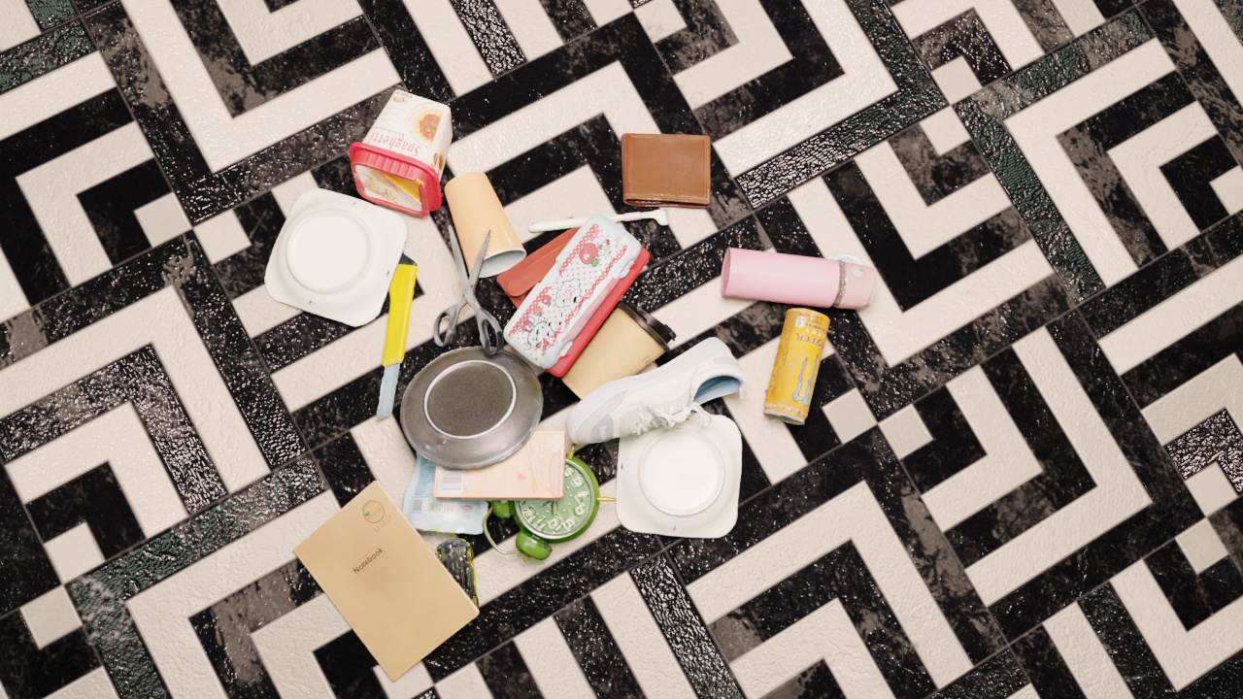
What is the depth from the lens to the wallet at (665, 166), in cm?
121.1
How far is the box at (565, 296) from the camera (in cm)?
112.6
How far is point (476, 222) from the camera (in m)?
1.122
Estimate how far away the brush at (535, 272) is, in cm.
116.0
